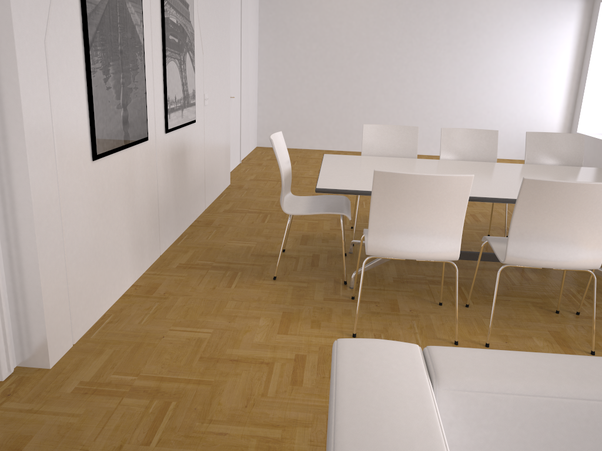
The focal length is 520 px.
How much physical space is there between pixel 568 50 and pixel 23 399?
874 centimetres

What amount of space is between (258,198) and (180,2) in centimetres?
225

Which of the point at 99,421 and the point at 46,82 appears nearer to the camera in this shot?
the point at 99,421

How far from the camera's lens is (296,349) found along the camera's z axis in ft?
8.73

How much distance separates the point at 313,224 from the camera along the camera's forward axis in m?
4.74

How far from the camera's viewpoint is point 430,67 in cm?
844

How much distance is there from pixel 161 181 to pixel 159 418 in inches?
80.2

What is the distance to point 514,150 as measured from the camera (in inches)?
342

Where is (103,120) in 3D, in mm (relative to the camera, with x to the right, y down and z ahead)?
(-1048, -498, 2760)

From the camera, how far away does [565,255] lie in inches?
102

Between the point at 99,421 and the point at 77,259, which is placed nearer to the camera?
the point at 99,421

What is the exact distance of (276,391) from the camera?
231cm

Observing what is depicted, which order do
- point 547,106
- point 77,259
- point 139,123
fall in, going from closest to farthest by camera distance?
point 77,259, point 139,123, point 547,106

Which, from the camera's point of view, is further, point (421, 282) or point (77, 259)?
point (421, 282)

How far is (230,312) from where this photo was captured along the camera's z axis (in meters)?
3.03

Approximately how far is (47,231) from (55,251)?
0.41 ft

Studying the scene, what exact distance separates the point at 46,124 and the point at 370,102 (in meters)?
6.95

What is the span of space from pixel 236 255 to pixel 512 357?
3023mm

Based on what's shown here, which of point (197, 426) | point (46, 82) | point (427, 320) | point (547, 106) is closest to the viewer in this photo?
point (197, 426)

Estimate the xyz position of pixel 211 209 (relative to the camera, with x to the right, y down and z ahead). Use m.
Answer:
(-0.87, -0.05, 5.11)

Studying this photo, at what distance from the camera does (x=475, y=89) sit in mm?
8474

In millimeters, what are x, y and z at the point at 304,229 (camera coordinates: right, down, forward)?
(28, 135, 4584)

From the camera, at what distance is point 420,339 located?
2807 millimetres
